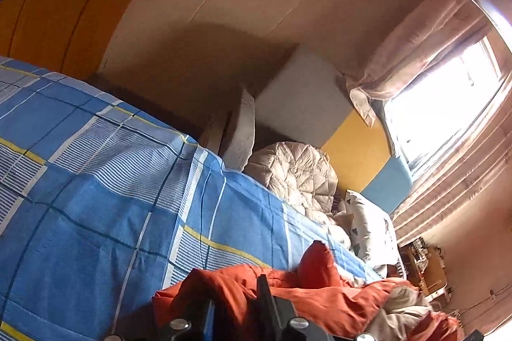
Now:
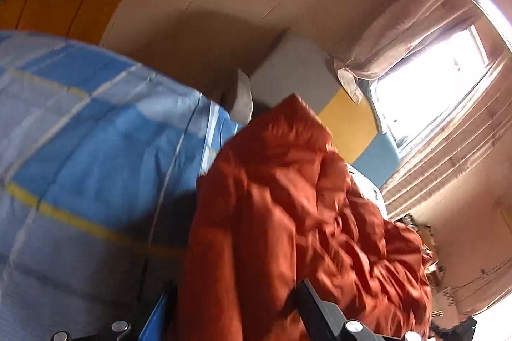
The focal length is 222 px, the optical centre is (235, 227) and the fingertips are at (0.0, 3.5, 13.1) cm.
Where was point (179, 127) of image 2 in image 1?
[147, 200]
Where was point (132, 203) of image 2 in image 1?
[87, 320]
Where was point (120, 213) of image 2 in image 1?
[75, 334]
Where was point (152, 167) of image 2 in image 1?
[108, 270]
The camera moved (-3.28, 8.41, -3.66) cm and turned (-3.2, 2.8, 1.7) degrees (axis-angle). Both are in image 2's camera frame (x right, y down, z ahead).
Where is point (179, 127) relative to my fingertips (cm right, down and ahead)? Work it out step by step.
Same point in image 1: (147, 200)
Lens distortion: too large to triangulate
Depth by eye ≈ 24.6 cm
Right of the camera ≈ -6.9 cm
Down from the camera ≈ -12.3 cm
Offset = (right, down, depth) − fingertips = (-6.9, -12.3, 24.6) − (0.0, 3.5, 13.1) = (-6.9, -15.8, 11.5) cm
Between the fingers? no
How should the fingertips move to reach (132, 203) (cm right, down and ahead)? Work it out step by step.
Same point in image 1: (87, 320)
Lens distortion: too large to triangulate
Depth by eye ≈ 15.8 cm
Right of the camera ≈ -8.0 cm
Down from the camera ≈ -1.9 cm
Offset = (right, down, depth) − fingertips = (-8.0, -1.9, 15.8) − (0.0, 3.5, 13.1) = (-8.0, -5.4, 2.7) cm
Between the fingers? no
